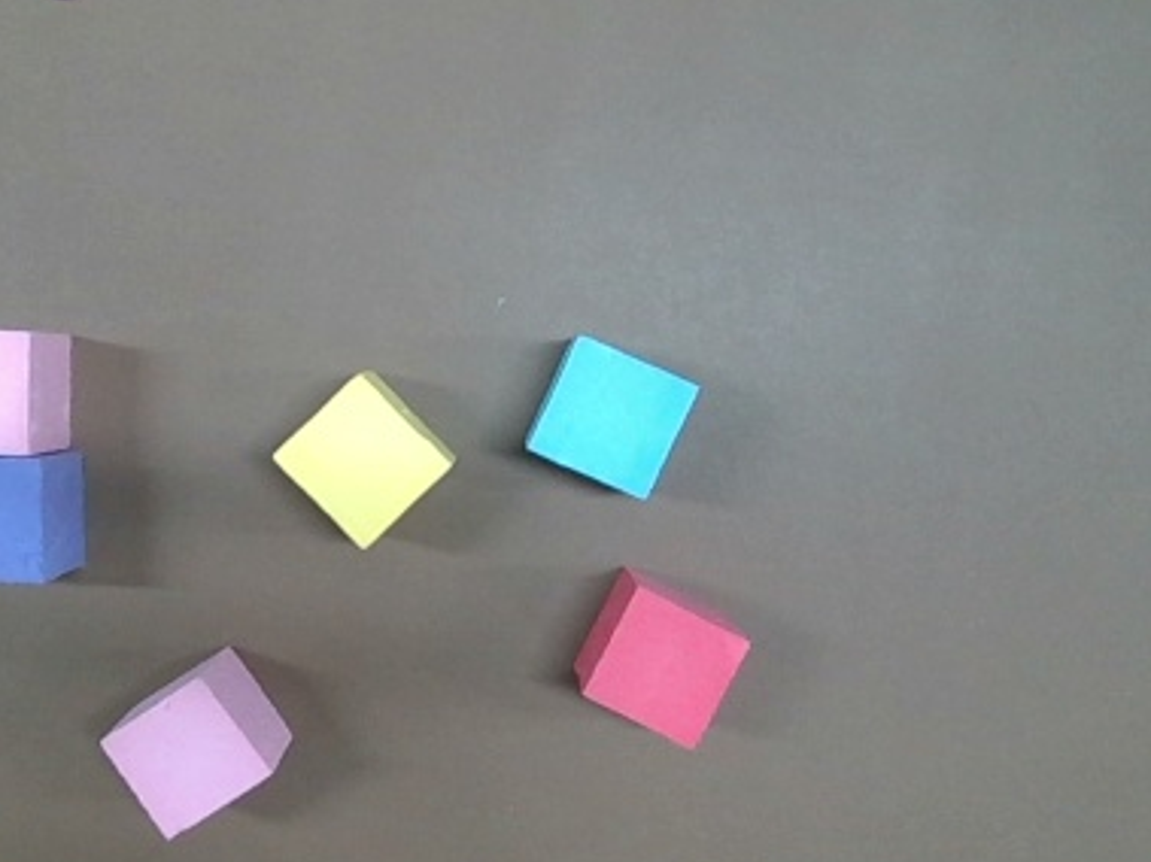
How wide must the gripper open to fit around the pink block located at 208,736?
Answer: 7.8 cm
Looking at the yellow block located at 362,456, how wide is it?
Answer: 6.3 cm
